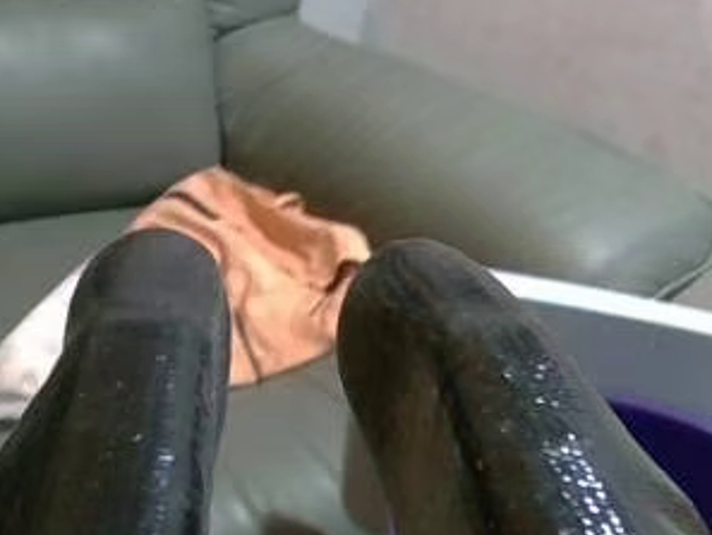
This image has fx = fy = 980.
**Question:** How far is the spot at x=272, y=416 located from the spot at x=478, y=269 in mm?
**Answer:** 686

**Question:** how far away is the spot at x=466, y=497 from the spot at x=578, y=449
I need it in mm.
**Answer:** 8

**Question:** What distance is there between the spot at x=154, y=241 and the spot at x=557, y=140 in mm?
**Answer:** 941

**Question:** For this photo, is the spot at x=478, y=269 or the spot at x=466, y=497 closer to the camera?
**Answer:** spot at x=466, y=497

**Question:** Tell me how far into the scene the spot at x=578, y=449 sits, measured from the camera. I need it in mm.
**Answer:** 68

